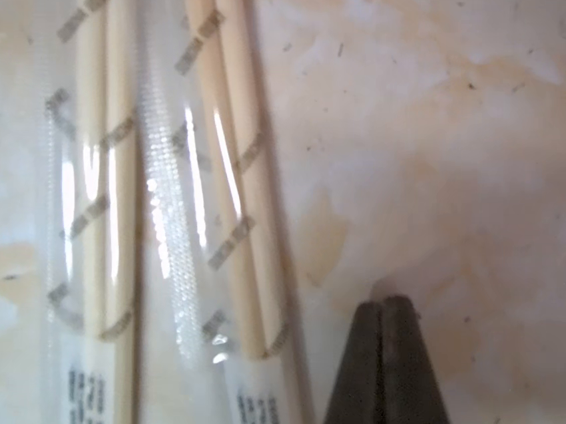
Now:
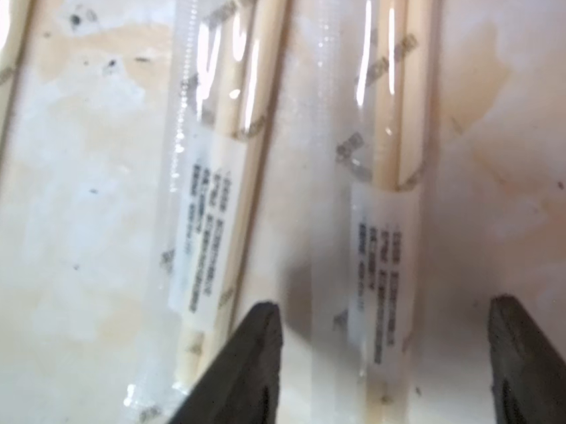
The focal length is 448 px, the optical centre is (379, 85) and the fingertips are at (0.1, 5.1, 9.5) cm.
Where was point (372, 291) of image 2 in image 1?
out of view
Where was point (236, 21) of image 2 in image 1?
[89, 231]
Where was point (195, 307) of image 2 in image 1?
out of view
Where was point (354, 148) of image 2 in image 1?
[219, 324]
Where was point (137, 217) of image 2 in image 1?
out of view
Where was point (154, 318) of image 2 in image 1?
out of view
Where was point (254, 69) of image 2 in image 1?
[112, 272]
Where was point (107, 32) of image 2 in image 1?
out of view
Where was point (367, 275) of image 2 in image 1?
out of view
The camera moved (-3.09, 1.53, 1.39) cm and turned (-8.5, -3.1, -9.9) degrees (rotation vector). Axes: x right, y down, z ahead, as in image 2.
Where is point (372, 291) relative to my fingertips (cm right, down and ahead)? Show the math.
In image 1: out of view, so can't triangulate
Depth ≈ 9.8 cm
Right of the camera ≈ -0.2 cm
Down from the camera ≈ 4.2 cm
From the fingertips = (right, down, depth) - fingertips = (-0.2, 4.2, 9.8) - (0.1, 5.1, 9.5) = (-0.3, -0.9, 0.3) cm
Between the fingers? maybe
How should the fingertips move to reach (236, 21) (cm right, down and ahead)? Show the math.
In image 1: (89, 231)
Lens distortion: small
With the camera's turn undone = (89, 231) rotated by (8.5, 3.1, 9.9) degrees = (116, 111)
Disparity in x = 116 - 236 = -120 px
Pixels from centre = 116 - 379 = -263 px
Depth = (focal length · move right - pixels from centre · move ahead) / disparity = (448 · (-3.09) - (-263) · 1.39) / (-120) = (-1384.32 - (-365.57)) / (-120) = -1018.75 / (-120) = 8.5 cm
Right of the camera = (x - centre x) · depth / focal length = (236 - 379) · 8.5 / 448 = -2.7 cm
Down from the camera = (y - centre y) · depth / focal length = (21 - 85) · 8.5 / 448 = -1.2 cm
From the fingertips = (right, down, depth) - fingertips = (-2.7, -1.2, 8.5) - (0.1, 5.1, 9.5) = (-2.8, -6.3, -1.0) cm
Between the fingers? no
